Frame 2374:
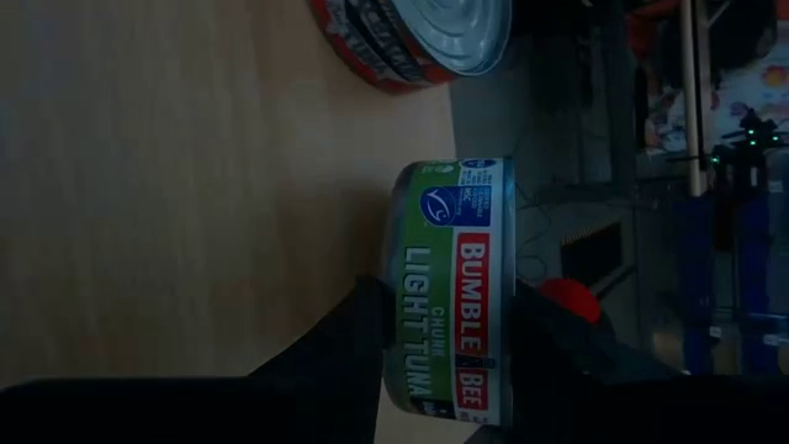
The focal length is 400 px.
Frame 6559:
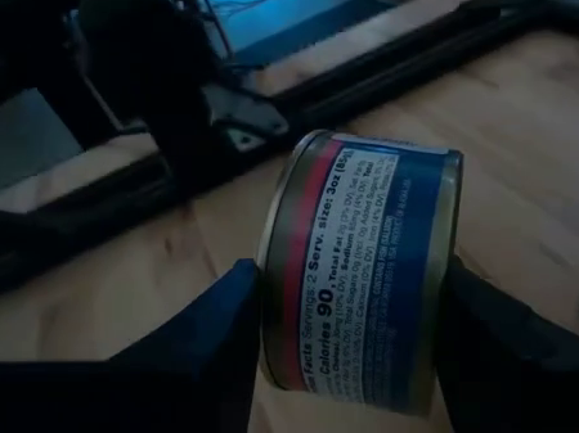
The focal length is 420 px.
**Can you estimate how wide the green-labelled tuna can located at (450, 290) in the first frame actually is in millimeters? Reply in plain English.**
About 27 millimeters across.

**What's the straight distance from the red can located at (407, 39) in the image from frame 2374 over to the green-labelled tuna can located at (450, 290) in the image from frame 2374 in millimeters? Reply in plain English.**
Looks like 83 millimeters.

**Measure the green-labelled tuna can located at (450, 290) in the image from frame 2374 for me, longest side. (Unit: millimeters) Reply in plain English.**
Probably 66 millimeters.

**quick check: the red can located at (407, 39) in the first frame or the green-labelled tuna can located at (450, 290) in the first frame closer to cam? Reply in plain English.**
It's the green-labelled tuna can.

